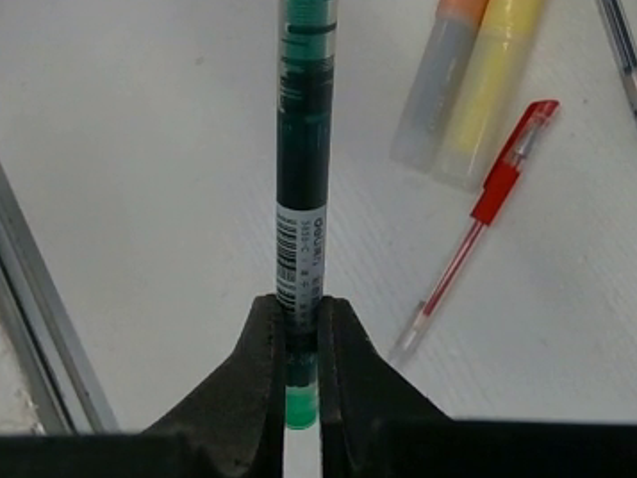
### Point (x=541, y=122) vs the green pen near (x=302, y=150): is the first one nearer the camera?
no

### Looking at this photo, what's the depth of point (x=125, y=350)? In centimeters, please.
39.6

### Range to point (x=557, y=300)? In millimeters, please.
320

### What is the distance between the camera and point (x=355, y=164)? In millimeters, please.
358

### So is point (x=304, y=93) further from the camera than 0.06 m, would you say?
yes

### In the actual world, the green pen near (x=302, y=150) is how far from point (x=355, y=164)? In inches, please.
9.4

